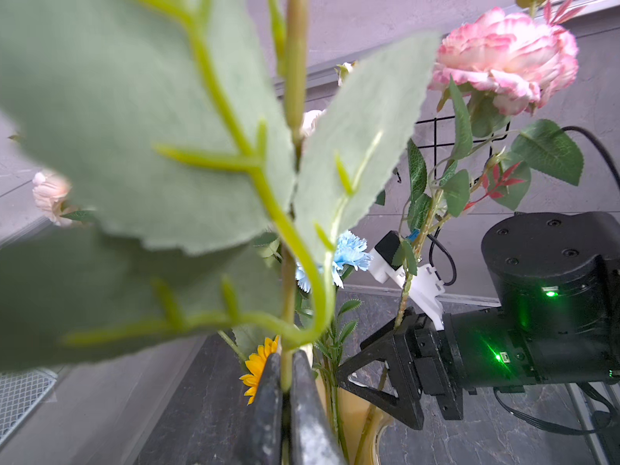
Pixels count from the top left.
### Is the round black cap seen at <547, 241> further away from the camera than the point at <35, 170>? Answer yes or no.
no

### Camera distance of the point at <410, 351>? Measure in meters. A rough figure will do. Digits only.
0.23

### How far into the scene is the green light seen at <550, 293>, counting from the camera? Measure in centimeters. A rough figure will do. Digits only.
18

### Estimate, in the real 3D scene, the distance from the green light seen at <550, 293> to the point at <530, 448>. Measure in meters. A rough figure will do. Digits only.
0.38

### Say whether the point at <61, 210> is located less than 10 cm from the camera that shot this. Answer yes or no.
no

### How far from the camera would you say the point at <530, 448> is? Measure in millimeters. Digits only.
411

